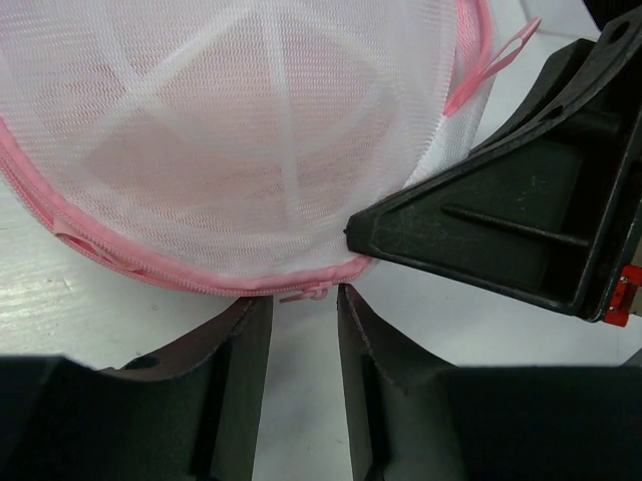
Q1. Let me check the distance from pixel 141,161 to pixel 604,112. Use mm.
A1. 145 millimeters

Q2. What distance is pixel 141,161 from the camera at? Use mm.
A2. 106 millimeters

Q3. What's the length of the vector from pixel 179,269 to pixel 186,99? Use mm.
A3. 48 millimeters

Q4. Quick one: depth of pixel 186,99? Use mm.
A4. 102 millimeters

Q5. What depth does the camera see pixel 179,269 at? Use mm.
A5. 117 millimeters

